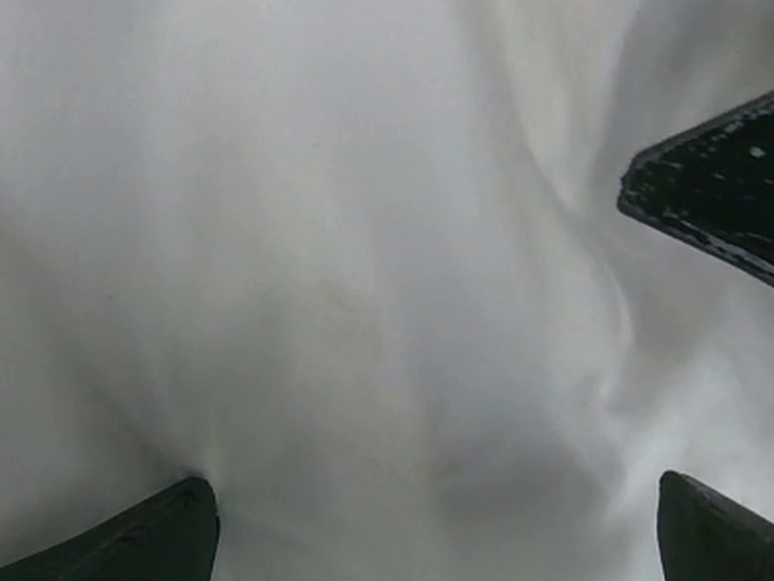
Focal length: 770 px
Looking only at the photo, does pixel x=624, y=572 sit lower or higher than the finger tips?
Lower.

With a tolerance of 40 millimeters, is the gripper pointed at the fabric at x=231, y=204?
No.

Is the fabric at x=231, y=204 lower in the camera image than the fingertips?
No.

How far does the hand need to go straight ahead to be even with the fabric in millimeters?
Approximately 38 millimeters.

